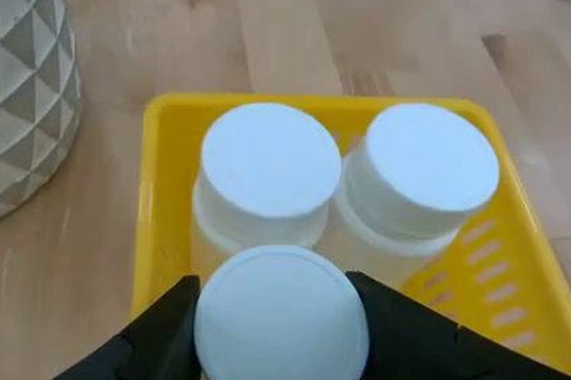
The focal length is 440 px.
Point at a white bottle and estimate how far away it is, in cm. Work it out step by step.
Location: (420, 166)
Edges: (349, 154), (457, 232)
Size in pixels = sqrt((457 - 349)^2 + (232 - 154)^2) = 133 px
Real size ≈ 3.4 cm
Distance from the camera = focal length * real size / size in pixels = 440 * 3.4 / 133 = 11.2 cm
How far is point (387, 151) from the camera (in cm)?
11.3
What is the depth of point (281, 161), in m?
0.109
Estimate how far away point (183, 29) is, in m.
0.238
